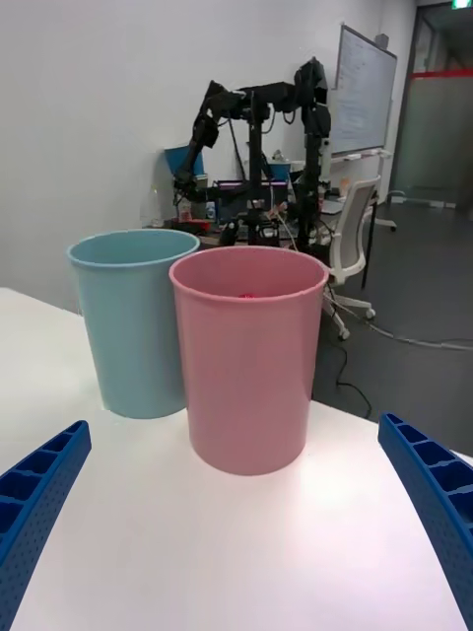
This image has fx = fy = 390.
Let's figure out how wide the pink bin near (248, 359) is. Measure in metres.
0.142 metres wide.
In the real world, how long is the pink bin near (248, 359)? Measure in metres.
My estimate is 0.267 metres.
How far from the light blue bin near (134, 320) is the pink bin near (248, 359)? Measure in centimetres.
roughly 16.5 centimetres
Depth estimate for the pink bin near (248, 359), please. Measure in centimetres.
About 36.3 centimetres from the camera.
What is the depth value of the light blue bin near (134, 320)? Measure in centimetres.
Close to 45.7 centimetres.
